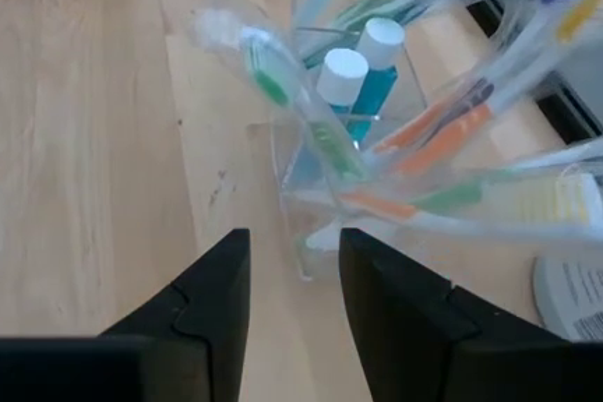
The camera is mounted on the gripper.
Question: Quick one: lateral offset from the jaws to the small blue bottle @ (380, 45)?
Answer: 2.3 in to the right to line up with the small blue bottle @ (380, 45).

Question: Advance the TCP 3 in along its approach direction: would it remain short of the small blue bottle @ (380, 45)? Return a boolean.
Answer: True

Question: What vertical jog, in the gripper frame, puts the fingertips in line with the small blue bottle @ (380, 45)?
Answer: The up/down move of the end effector in its own frame that lines it up with the small blue bottle @ (380, 45) is 1.3 in up.

